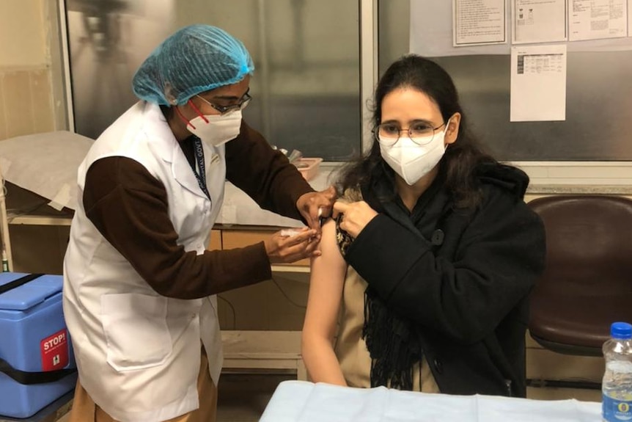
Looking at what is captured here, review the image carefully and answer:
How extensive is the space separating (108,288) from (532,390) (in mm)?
1870

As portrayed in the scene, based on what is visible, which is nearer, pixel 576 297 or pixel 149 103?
pixel 149 103

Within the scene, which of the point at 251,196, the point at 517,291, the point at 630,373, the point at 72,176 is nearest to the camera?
the point at 630,373

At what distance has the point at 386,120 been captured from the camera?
158 cm

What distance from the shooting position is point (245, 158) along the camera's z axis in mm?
1953

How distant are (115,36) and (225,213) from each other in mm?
1135

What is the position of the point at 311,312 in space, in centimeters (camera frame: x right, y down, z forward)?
(-1, 24, 158)

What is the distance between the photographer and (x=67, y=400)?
74.6 inches

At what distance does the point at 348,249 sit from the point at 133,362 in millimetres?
608

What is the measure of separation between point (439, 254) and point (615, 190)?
53.8 inches

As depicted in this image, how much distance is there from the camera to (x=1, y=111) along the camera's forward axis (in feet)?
8.48

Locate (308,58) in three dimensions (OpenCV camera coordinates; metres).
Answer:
(-0.03, -0.65, 2.89)

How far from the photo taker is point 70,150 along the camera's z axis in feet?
8.69

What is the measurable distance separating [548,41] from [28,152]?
201cm

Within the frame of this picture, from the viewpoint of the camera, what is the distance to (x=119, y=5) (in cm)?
297

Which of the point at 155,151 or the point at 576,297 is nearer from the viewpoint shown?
the point at 155,151

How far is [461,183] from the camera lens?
1.57m

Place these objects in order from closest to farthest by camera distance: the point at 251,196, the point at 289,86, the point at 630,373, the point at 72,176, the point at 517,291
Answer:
1. the point at 630,373
2. the point at 517,291
3. the point at 251,196
4. the point at 72,176
5. the point at 289,86

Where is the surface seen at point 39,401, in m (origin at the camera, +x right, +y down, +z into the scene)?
(-0.73, 0.50, 1.79)

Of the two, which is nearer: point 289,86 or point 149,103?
point 149,103

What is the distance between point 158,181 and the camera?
60.9 inches

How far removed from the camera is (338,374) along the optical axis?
153 centimetres

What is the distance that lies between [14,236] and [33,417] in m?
1.12
